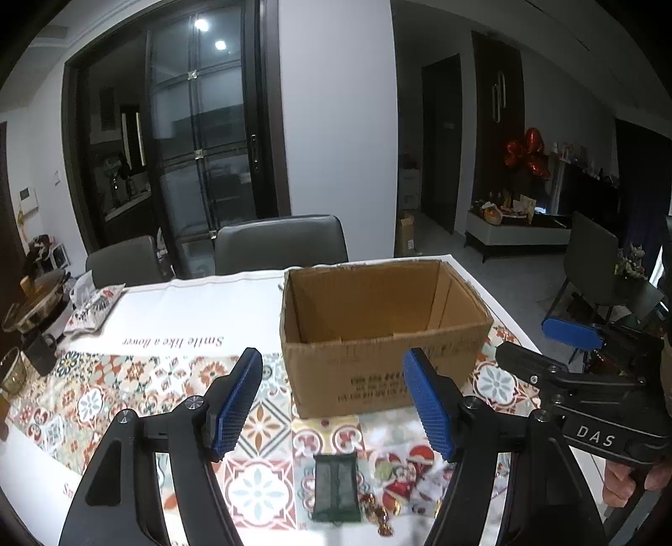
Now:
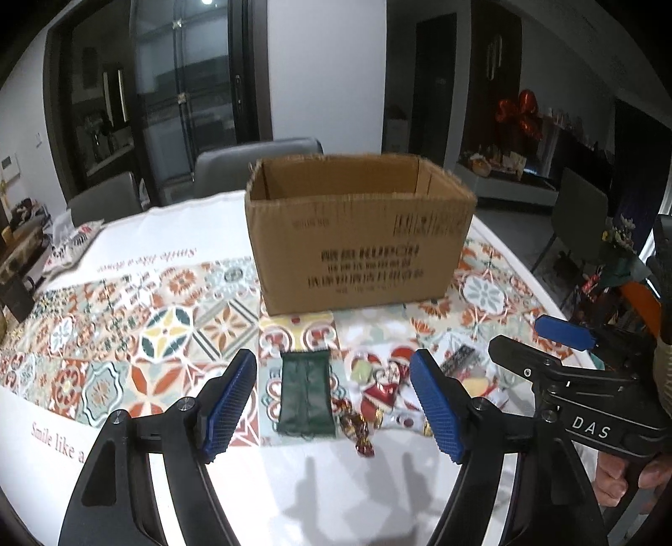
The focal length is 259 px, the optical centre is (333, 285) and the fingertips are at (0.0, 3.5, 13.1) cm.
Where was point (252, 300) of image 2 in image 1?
[283, 400]
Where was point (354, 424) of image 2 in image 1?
[376, 515]
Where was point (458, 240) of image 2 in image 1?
[474, 352]
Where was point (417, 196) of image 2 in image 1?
[438, 330]
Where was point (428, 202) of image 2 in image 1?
[448, 334]
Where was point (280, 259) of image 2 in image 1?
[314, 385]
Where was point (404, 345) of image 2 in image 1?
[421, 443]
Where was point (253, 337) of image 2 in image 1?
[287, 438]
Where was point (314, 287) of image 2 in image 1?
[343, 401]
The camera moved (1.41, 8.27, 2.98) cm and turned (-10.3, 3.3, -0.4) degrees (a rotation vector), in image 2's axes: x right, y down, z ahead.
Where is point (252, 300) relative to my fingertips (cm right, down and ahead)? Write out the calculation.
In image 1: (283, 400)
Lens distortion: too large to triangulate
Estimated depth ~ 33.0 cm
Right of the camera ~ -10.6 cm
Down from the camera ~ 1.9 cm
Offset = (right, down, depth) - fingertips = (-10.6, 1.9, 33.0) - (0.0, 3.5, 13.1) = (-10.6, -1.6, 19.9) cm
Between the fingers? no
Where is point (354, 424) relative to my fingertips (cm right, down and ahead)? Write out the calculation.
In image 1: (376, 515)
Lens distortion: too large to triangulate
Estimated depth ~ 21.2 cm
Right of the camera ~ 1.9 cm
Down from the camera ~ 12.7 cm
Offset = (right, down, depth) - fingertips = (1.9, 12.7, 21.2) - (0.0, 3.5, 13.1) = (1.9, 9.2, 8.1) cm
Between the fingers? no
